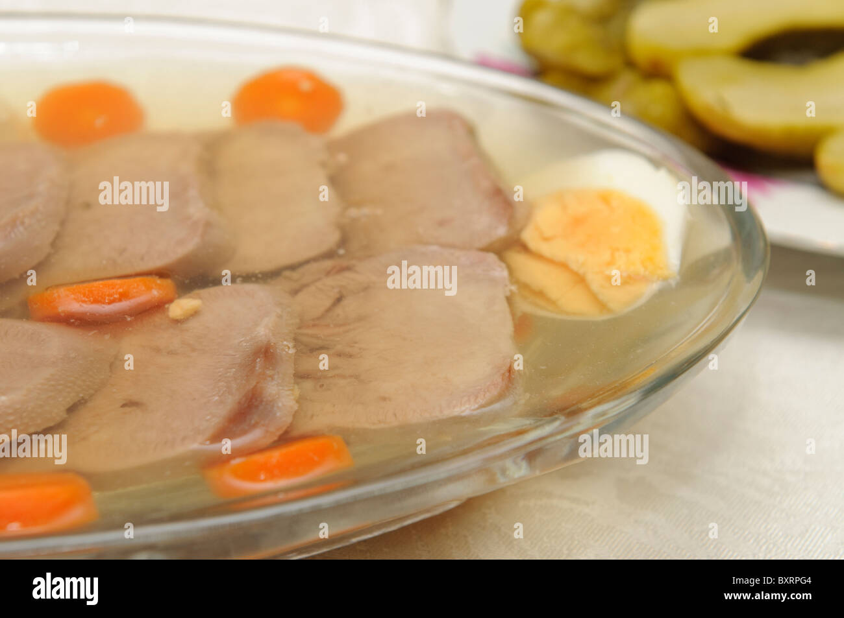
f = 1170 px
Operator: How wide does the hand have to open to take the halved boiled egg?
Robot: about 0.045 meters
Operator: How far is the round carrot slice at column 100, row 300 located from the halved boiled egg at column 598, row 235?
Robot: about 0.133 meters
Operator: How far does the round carrot slice at column 100, row 300 lie from the point of view of this shot?
Robot: about 0.285 meters
Operator: Looking at this picture, how long is the orange carrot slice at column 279, row 466?
Robot: about 0.030 meters
